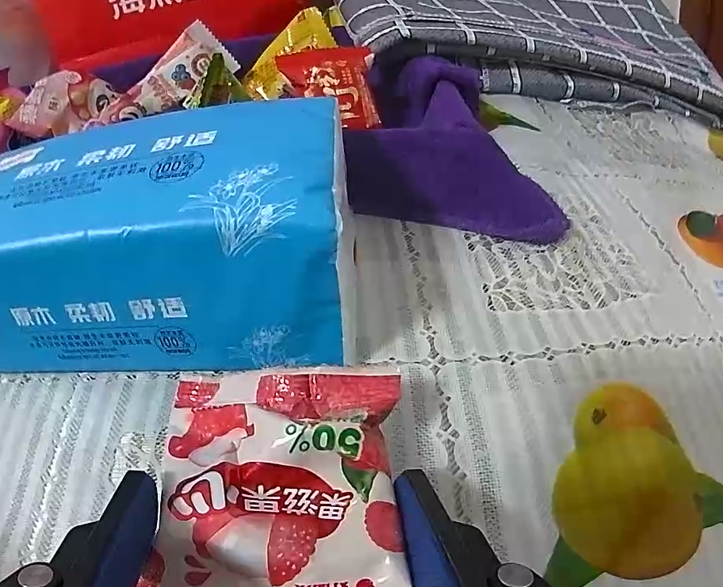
The distance between the lens and point (124, 139) is 154 millimetres.
Depth comparison of point (330, 498) and point (680, 211): the farther is point (680, 211).
The direct distance between point (124, 139) and point (47, 533) works out to 135 millimetres.
The distance from the camera to point (665, 553) is 103 millimetres.
Measured point to point, point (624, 25) and point (394, 423) are 442 millimetres apart.
In this photo, of point (47, 533) and point (624, 25), the one closer to the camera is point (47, 533).
Looking through the camera, point (394, 423) is about 138 millimetres away.
